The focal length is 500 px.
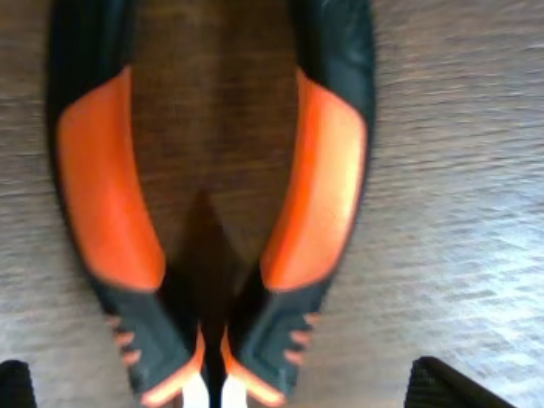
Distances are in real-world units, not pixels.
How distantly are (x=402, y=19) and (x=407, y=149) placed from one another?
0.081 ft

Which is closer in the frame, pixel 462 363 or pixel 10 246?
pixel 10 246

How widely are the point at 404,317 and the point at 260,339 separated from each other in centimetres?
4.1

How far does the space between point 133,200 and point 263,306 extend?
31 millimetres

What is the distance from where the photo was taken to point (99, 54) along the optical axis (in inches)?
3.10

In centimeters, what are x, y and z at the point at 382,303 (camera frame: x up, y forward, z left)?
(-2.3, 11.8, -2.5)

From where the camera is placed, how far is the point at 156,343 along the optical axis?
3.69 inches

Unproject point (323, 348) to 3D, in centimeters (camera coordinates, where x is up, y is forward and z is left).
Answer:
(-3.4, 12.0, -1.2)

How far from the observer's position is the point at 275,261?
0.303 ft

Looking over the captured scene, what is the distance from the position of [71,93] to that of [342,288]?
7.0 centimetres

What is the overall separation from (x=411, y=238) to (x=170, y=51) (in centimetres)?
6.4

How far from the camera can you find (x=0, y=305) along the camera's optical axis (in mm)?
104

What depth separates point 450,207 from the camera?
11.0 cm

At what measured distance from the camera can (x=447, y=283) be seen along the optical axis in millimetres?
118

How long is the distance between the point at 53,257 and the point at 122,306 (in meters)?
0.02

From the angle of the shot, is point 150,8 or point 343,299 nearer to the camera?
point 150,8

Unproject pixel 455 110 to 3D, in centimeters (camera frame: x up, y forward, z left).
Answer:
(1.8, 10.2, -3.5)

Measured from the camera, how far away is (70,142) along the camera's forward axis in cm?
8.1

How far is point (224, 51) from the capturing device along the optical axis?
0.09 metres

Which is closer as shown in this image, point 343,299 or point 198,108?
point 198,108

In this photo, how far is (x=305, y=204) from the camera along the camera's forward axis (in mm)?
88
